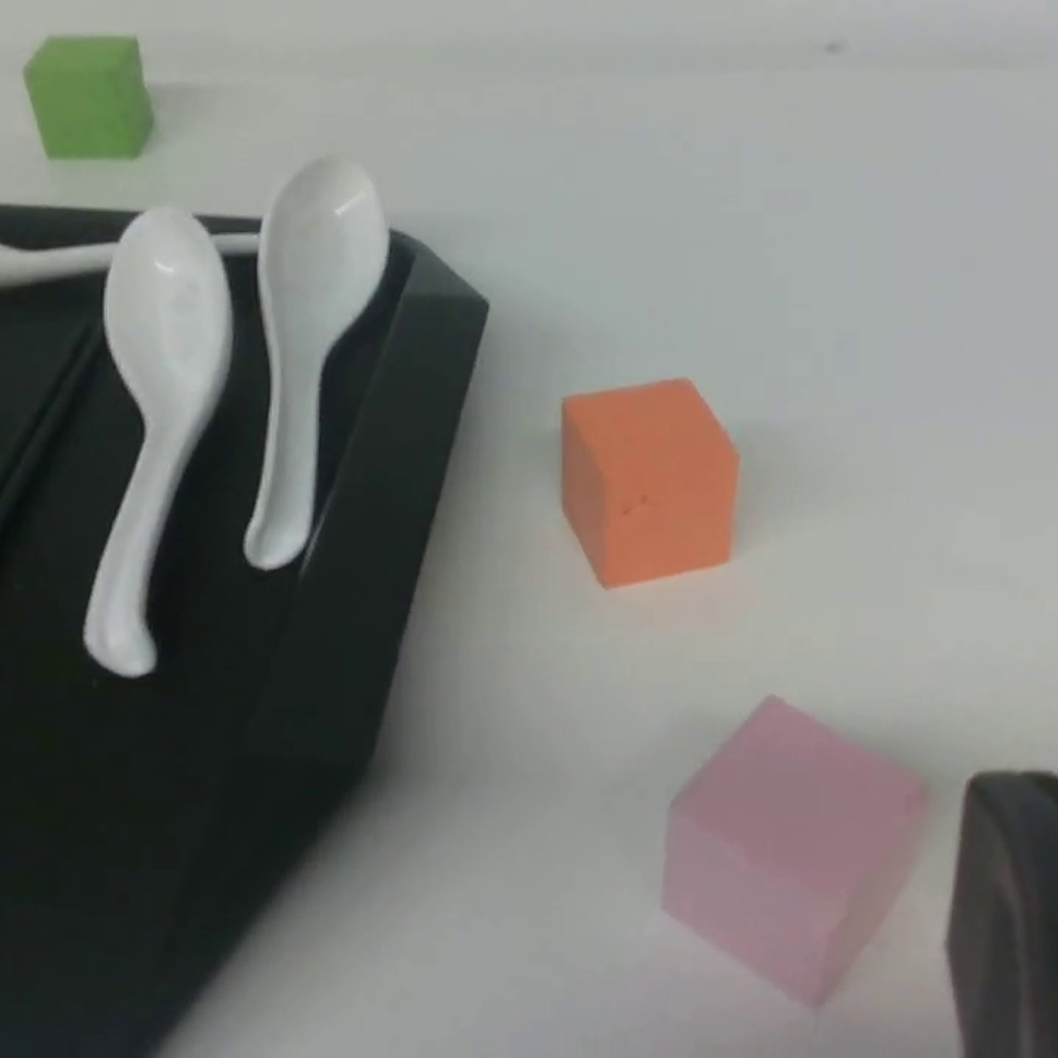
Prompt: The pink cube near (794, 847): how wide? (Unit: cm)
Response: Just about 4.4 cm.

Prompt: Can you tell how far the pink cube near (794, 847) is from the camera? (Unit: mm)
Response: Its depth is about 235 mm.

